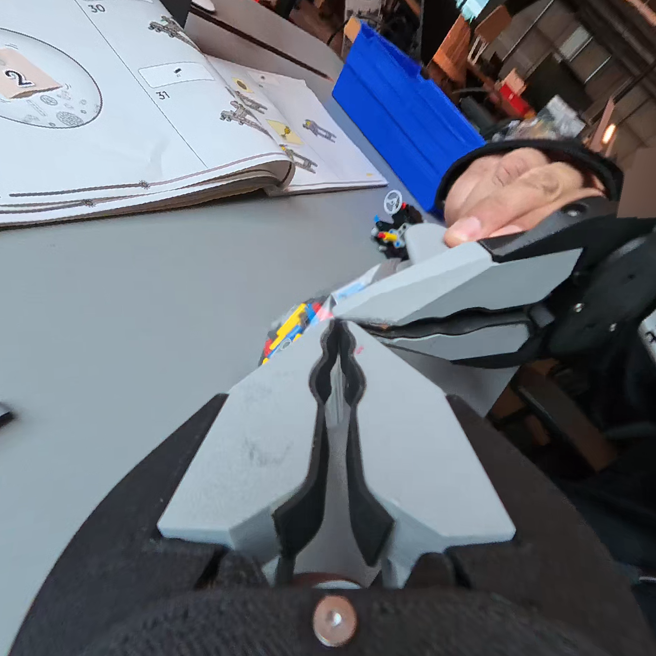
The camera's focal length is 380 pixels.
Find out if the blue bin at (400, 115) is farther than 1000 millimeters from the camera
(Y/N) N
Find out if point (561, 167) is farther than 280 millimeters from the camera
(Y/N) N
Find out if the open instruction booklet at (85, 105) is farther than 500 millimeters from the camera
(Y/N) N
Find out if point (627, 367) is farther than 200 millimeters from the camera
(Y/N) Y
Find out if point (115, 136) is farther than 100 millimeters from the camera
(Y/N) Y
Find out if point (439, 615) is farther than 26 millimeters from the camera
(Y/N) Y
